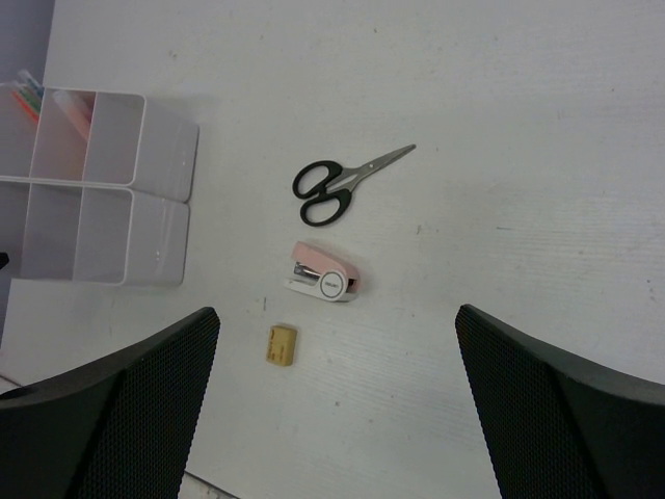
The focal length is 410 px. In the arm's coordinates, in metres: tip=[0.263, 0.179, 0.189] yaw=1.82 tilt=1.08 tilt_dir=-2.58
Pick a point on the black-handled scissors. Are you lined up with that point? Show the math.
Black-handled scissors: pixel (338, 174)
Going straight down, the gripper lands at: (458, 305)
Offset right in the image ≈ -0.099 m
Offset up in the image ≈ 0.114 m
Image right, in the arm's axes = (cos(yaw), sin(yaw)) = (cos(1.82), sin(1.82)) = (-0.247, 0.969)
Image up, in the arm's axes = (-sin(yaw), cos(yaw)) = (-0.969, -0.247)
Move = offset right · image right + offset up · image up = -0.099 · (-0.247, 0.969) + 0.114 · (-0.969, -0.247) = (-0.086, -0.124) m
Target = tip + move = (0.263, 0.179) + (-0.086, -0.124) = (0.177, 0.055) m
Distance to move = √((-0.086)² + (-0.124)²) = 0.151 m
Lined up (within 0.02 m)? 0.151 ≥ 0.02, so no
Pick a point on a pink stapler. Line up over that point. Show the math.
Pink stapler: pixel (326, 278)
Going straight down, the gripper lands at: (458, 305)
Offset right in the image ≈ -0.098 m
Offset up in the image ≈ 0.022 m
Image right, in the arm's axes = (cos(yaw), sin(yaw)) = (cos(1.82), sin(1.82)) = (-0.247, 0.969)
Image up, in the arm's axes = (-sin(yaw), cos(yaw)) = (-0.969, -0.247)
Move = offset right · image right + offset up · image up = -0.098 · (-0.247, 0.969) + 0.022 · (-0.969, -0.247) = (0.003, -0.100) m
Target = tip + move = (0.263, 0.179) + (0.003, -0.100) = (0.266, 0.079) m
Distance to move = √(0.003² + (-0.100)²) = 0.100 m
Already lined up (within 0.02 m)? 0.100 ≥ 0.02, so no
